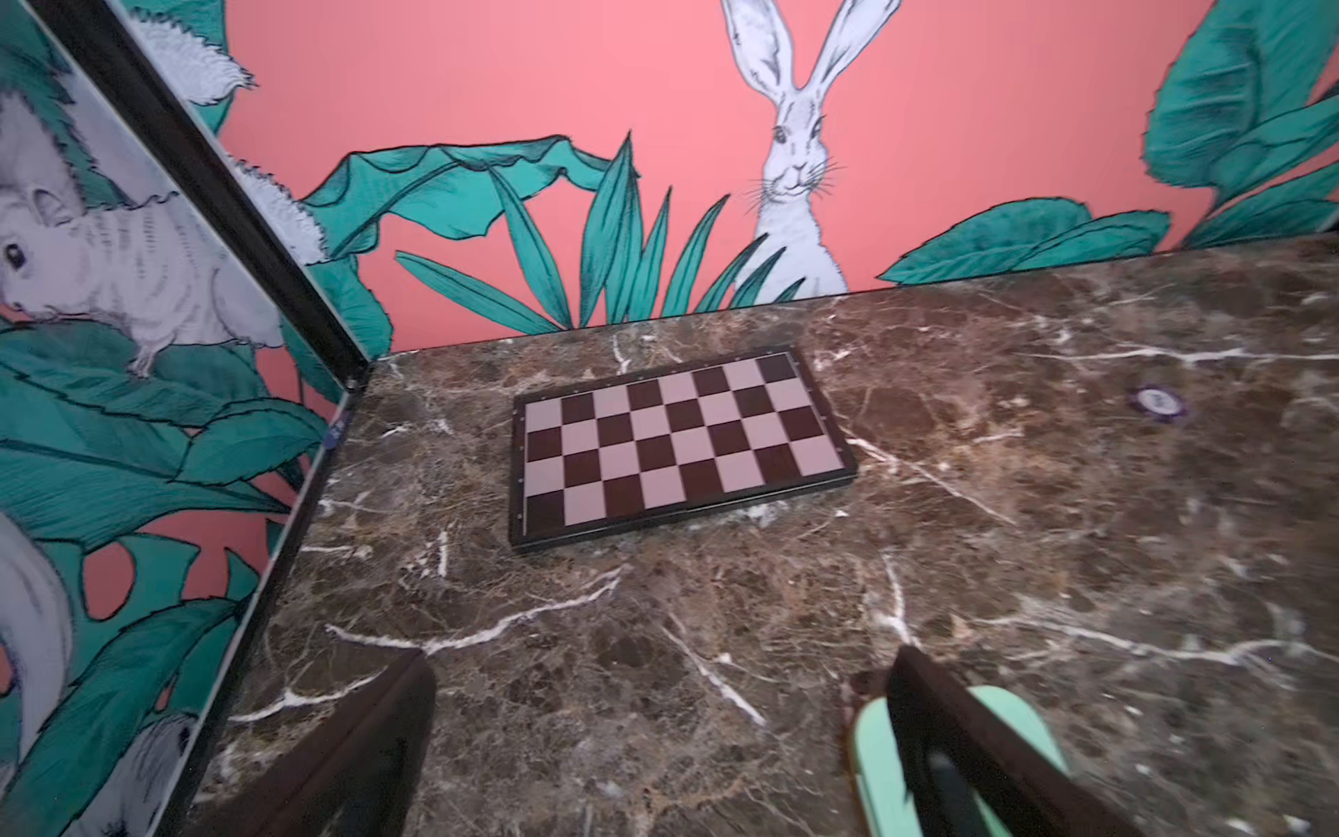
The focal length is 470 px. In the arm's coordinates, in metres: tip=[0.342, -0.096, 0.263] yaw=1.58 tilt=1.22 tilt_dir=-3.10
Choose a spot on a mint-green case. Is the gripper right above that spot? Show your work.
Mint-green case: at (886, 800)
Where the gripper would land: (691, 802)
Error right in the picture: about 0.107 m
Error up in the picture: about -0.002 m
Picture right, in the arm's axes = (cos(yaw), sin(yaw)) = (cos(1.58), sin(1.58)) = (-0.009, 1.000)
Picture up, in the arm's axes = (-sin(yaw), cos(yaw)) = (-1.000, -0.009)
Move = error right * picture right + error up * picture up = 0.107 * (-0.009, 1.000) + (-0.002) * (-1.000, -0.009) = (0.001, 0.107) m
Target = tip + move = (0.342, -0.096) + (0.001, 0.107) = (0.343, 0.011) m
Distance to move = sqrt(0.001^2 + 0.107^2) = 0.107 m
Lined up (within 0.02 m)? 0.107 >= 0.02, so no
